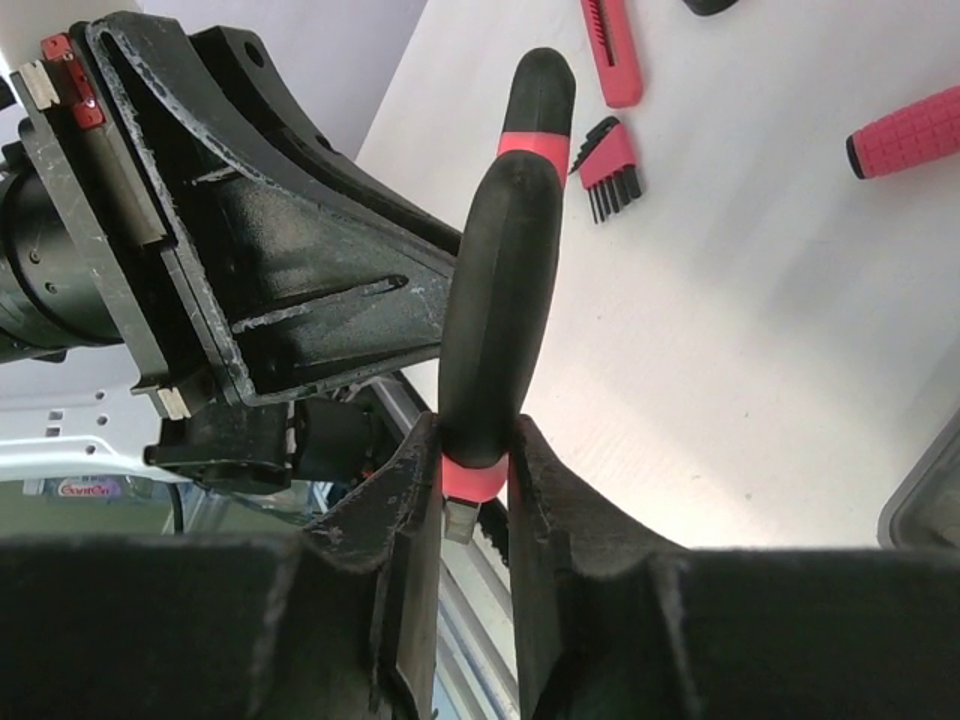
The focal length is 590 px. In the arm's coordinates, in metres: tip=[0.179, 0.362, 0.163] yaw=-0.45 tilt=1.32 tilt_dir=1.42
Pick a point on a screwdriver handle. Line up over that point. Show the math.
Screwdriver handle: at (915, 135)
Where the gripper would land: (746, 468)
Offset right in the picture ≈ 0.085 m
Offset up in the picture ≈ 0.112 m
Picture right, in the arm's axes = (cos(yaw), sin(yaw)) = (cos(-0.45), sin(-0.45)) = (0.900, -0.435)
Picture up, in the arm's axes = (-sin(yaw), cos(yaw)) = (0.435, 0.900)
Move = offset right × picture right + offset up × picture up = 0.085 × (0.900, -0.435) + 0.112 × (0.435, 0.900) = (0.125, 0.064) m
Target = tip + move = (0.179, 0.362) + (0.125, 0.064) = (0.304, 0.426) m
Distance to move = √(0.125² + 0.064²) = 0.140 m
Lined up before the move (within 0.02 m)? 0.140 ≥ 0.02, so no
